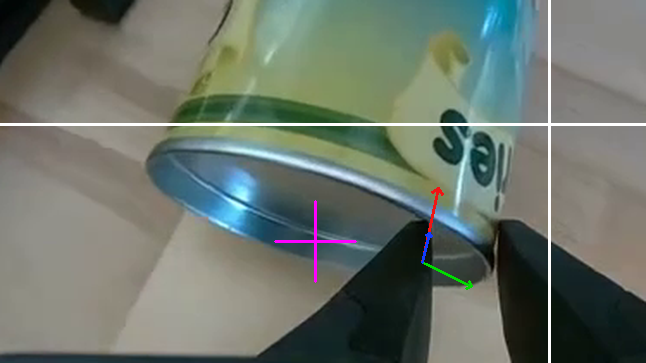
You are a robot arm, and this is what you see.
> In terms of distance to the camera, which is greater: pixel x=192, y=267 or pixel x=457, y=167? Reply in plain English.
Of pixel x=192, y=267 and pixel x=457, y=167, the one farther from the camera is pixel x=192, y=267.
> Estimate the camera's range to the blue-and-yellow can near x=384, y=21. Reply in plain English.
The blue-and-yellow can near x=384, y=21 sits 9.8 centimeters from the camera.
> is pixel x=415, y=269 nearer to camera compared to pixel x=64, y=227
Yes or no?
Yes
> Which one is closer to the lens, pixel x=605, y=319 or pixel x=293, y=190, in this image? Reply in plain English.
Of pixel x=605, y=319 and pixel x=293, y=190, the one in front from the camera's view is pixel x=605, y=319.
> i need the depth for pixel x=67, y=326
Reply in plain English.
Along the camera's viewing axis, pixel x=67, y=326 is 13.8 centimeters out.
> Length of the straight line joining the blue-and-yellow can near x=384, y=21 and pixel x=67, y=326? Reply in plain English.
The 3D distance between the blue-and-yellow can near x=384, y=21 and pixel x=67, y=326 comes to 10.0 centimeters.
